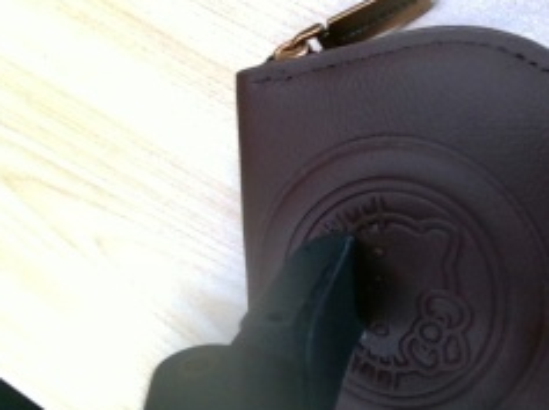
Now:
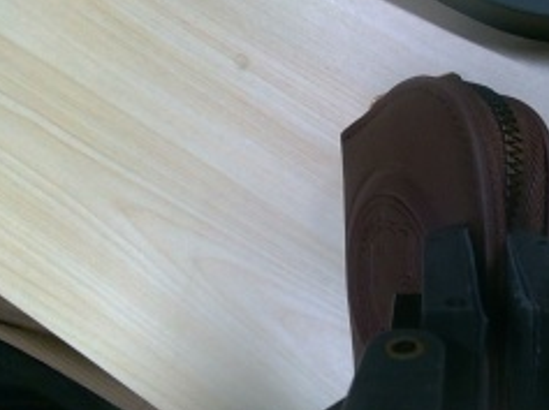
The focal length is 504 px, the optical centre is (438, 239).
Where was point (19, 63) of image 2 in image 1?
out of view
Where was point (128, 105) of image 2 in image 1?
out of view
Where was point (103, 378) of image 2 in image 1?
hidden
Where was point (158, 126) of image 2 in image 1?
[33, 64]
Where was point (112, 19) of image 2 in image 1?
out of view
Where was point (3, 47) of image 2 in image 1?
out of view
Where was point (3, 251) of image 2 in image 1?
out of view
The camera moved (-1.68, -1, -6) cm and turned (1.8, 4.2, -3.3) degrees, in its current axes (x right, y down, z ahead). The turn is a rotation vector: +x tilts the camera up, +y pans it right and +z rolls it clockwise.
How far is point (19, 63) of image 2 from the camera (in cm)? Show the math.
Match in image 1: out of view, so can't triangulate
Estimated depth ≈ 21.5 cm
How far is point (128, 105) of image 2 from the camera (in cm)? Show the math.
Match in image 1: out of view, so can't triangulate
Estimated depth ≈ 20.6 cm
